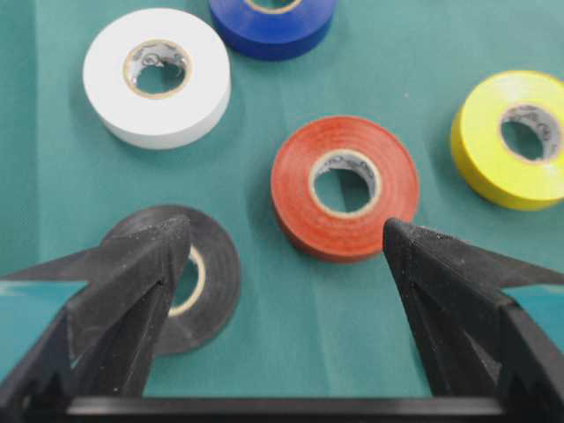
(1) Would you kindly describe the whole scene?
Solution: Several rolls of tape in different colours, including white, blue, red, yellow and black, lie spread out on a green-blue surface. Two dark gripper fingers reach in from the lower left and lower right, and the left one partly covers the black roll.
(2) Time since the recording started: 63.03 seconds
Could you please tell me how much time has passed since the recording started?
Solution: 63.03 seconds
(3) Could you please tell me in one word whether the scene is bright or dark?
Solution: Bright
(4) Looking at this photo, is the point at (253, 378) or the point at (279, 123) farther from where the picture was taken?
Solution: The point at (279, 123).
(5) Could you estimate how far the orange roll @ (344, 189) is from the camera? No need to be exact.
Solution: 30 centimetres.
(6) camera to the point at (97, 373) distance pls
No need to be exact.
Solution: 13 centimetres.
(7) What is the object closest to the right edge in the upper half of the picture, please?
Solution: It is a yellow roll of tape.
